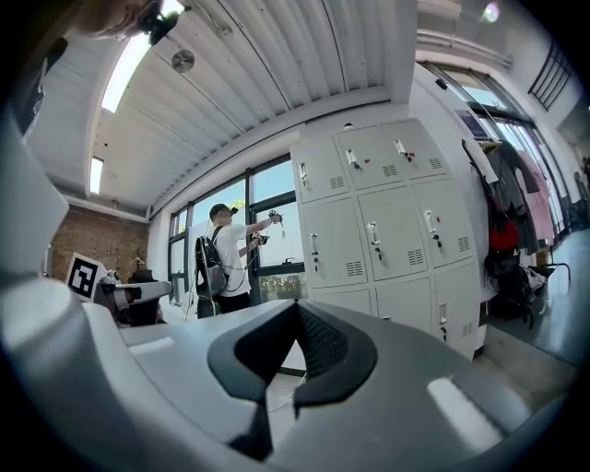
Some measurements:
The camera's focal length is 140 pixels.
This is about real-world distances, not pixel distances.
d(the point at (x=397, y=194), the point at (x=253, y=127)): 1.96 m
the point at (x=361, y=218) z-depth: 0.62 m
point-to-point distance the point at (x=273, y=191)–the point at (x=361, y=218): 1.44 m
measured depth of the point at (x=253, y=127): 1.60 m
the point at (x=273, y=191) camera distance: 1.81 m
